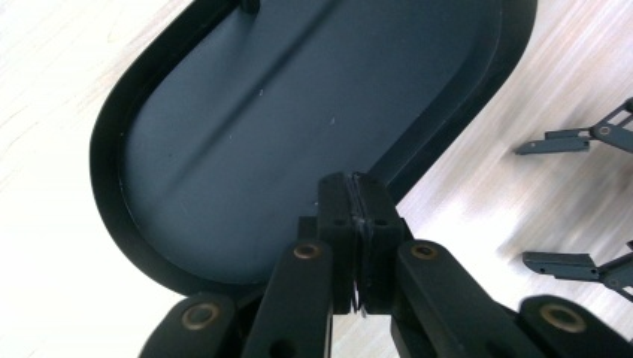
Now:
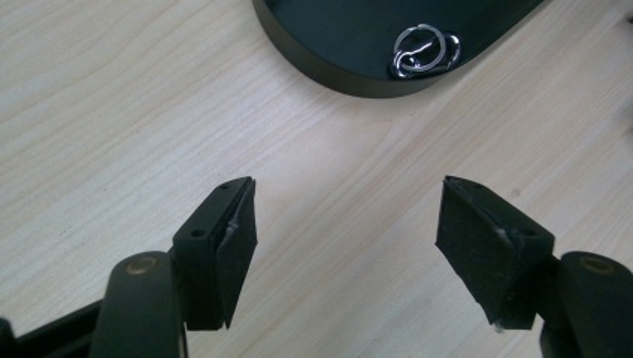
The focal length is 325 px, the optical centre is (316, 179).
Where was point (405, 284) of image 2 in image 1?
out of view
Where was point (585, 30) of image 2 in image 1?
[472, 170]
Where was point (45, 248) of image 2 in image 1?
out of view
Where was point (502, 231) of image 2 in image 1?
on the gripper
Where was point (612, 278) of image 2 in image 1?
on the gripper
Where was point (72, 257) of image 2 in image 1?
out of view
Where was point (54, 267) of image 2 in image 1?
out of view
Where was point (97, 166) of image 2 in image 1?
out of view
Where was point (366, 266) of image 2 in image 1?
out of view
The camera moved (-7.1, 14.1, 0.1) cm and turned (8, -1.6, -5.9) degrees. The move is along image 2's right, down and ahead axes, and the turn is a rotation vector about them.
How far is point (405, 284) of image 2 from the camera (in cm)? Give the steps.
Same point in image 1: out of view, so can't triangulate
Depth ~ 19.2 cm
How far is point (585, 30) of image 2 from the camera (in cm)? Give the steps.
Same point in image 1: (472, 170)
Lens distortion: small
With the camera's turn undone = (472, 170) rotated by (-8, 1.6, 5.9) degrees = (483, 233)
Shift in y = 233 - 30 = 203 px
Pixels from centre = 233 - 179 = 54 px
Depth = (focal length * move down - pixels from centre * move ahead) / shift = (325 * 14.1 - 54 * 0.1) / 203 = (4582.5 - 5.4) / 203 = 4577.1 / 203 = 22.5 cm
